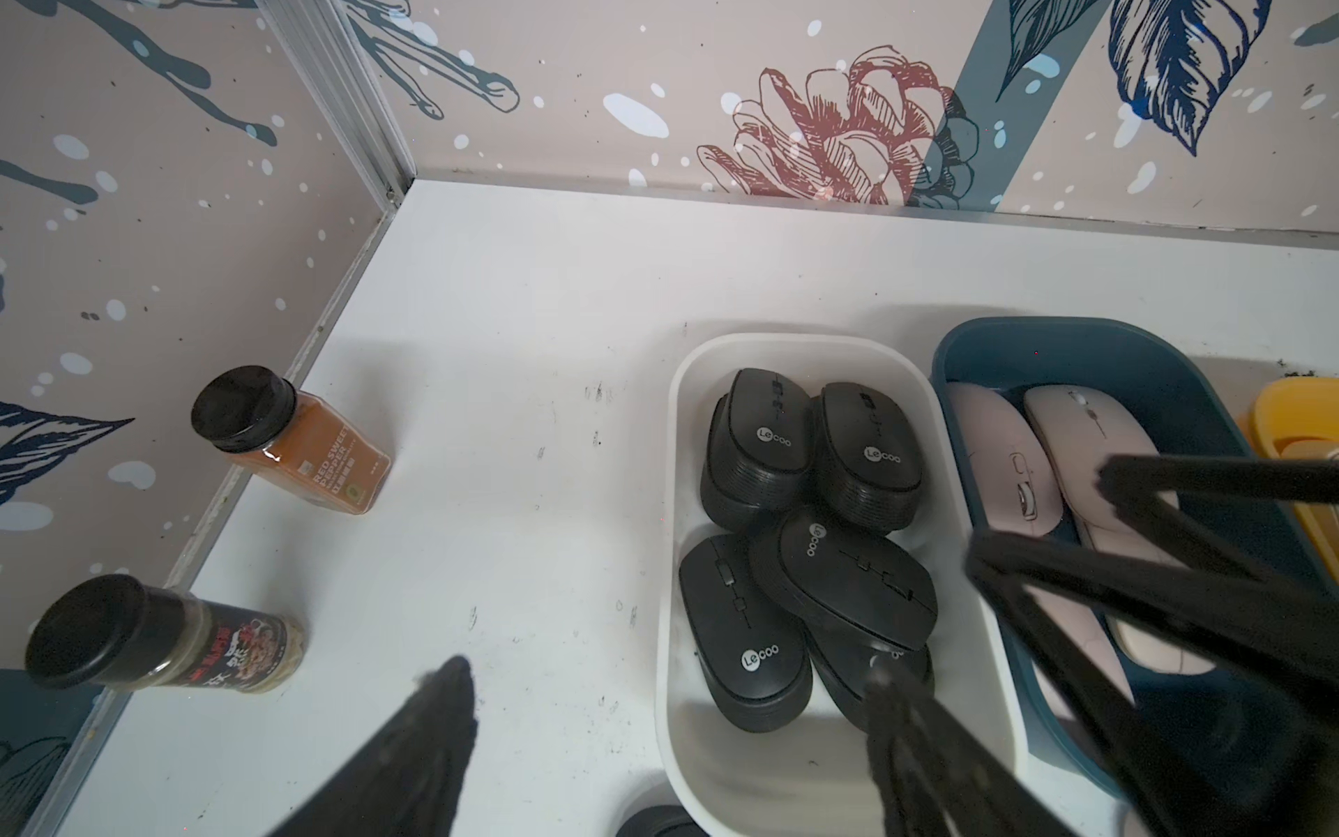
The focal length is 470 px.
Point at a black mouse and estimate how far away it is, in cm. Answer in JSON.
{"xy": [867, 460], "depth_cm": 26.1}
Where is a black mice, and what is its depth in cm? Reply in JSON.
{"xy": [750, 637], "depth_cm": 25.3}
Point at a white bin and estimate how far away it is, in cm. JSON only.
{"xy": [778, 782], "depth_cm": 24.7}
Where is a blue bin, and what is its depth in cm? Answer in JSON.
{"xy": [1220, 716], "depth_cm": 25.5}
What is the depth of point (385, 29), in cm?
41.6
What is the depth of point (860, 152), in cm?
45.5
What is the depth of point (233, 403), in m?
0.239
